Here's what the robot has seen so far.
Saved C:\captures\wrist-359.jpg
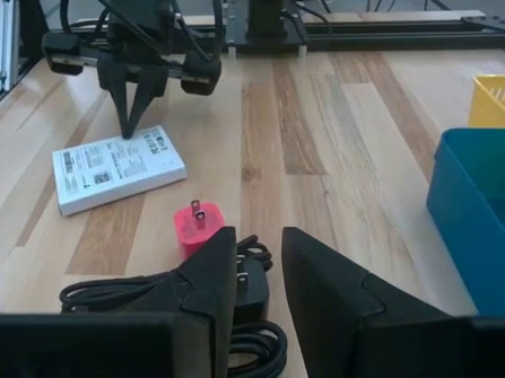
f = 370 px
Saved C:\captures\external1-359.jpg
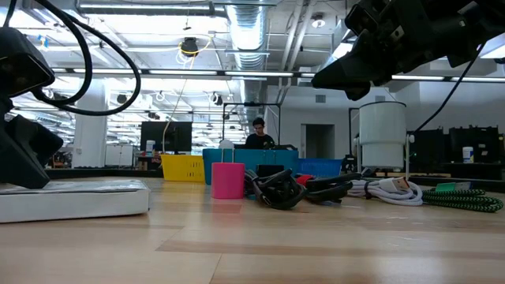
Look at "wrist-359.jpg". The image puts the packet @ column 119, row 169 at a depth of 350 mm.
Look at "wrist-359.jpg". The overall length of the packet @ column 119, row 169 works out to 117 mm.
